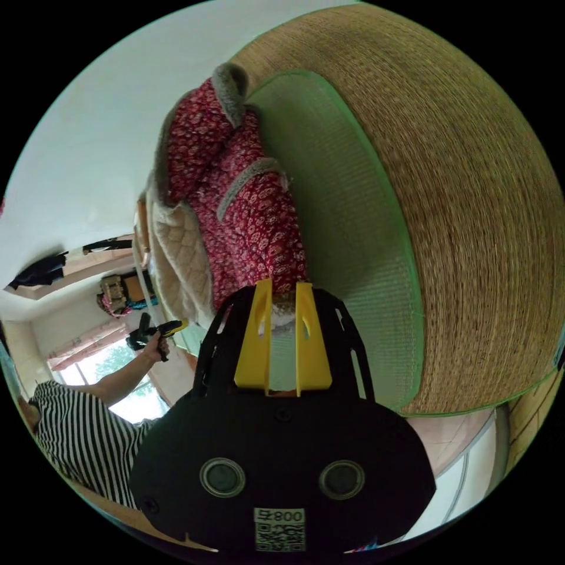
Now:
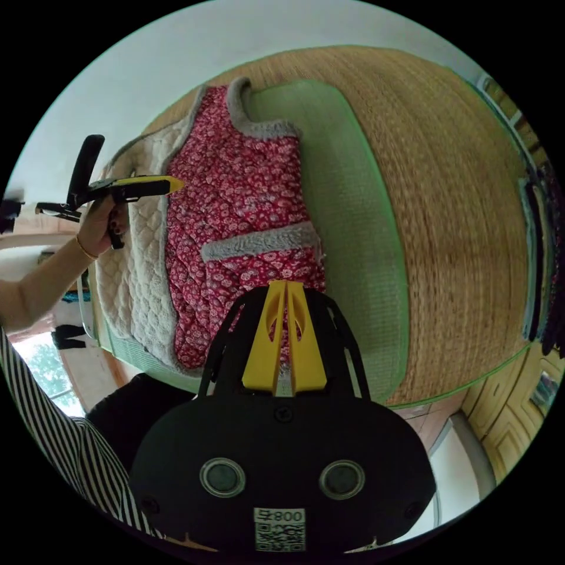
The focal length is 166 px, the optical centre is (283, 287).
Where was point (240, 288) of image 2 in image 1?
hidden
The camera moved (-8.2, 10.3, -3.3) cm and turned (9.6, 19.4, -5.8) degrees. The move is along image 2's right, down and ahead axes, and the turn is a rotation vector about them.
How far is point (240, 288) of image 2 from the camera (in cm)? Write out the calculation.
Same point in image 1: hidden, so can't triangulate
Estimated depth ≈ 20.5 cm
